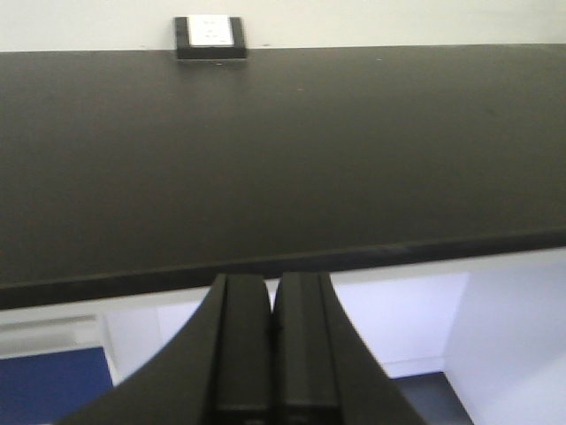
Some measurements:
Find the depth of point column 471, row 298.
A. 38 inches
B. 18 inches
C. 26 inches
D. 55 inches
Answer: A.
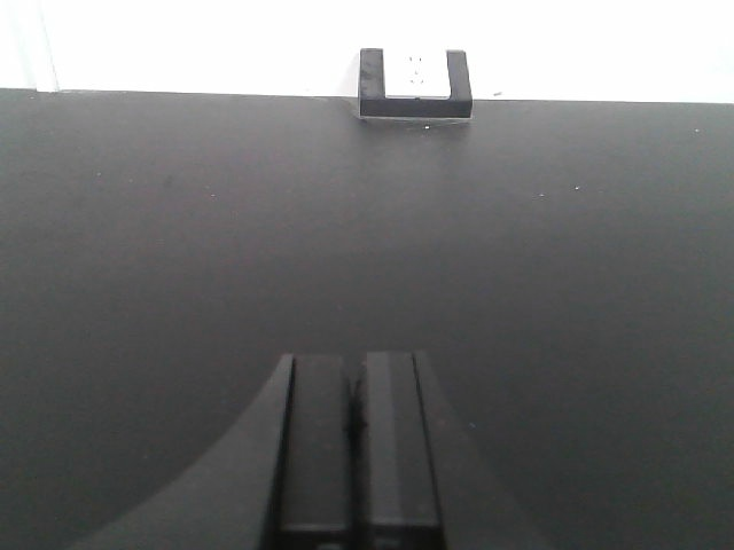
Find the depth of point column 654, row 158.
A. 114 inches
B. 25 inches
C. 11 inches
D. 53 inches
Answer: B.
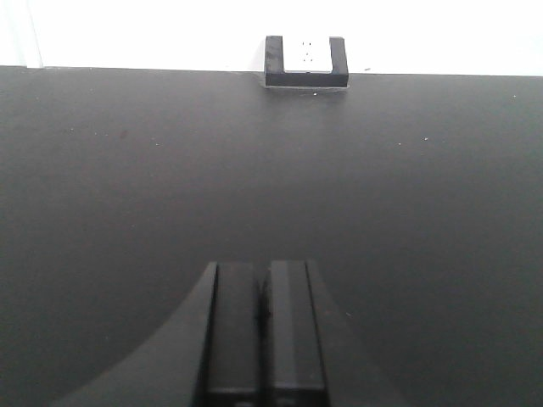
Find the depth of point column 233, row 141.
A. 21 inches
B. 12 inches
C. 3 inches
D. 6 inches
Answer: A.
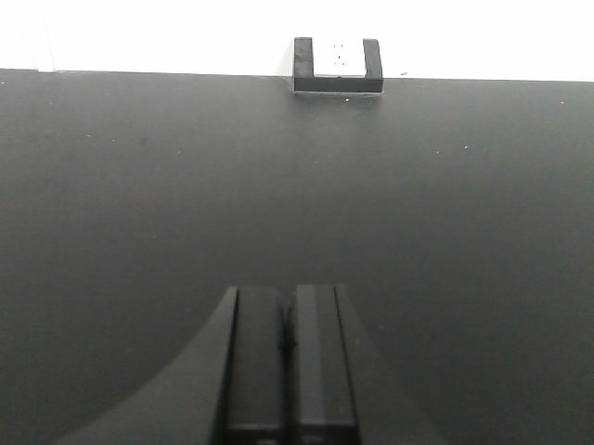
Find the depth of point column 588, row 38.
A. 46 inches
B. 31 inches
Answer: B.
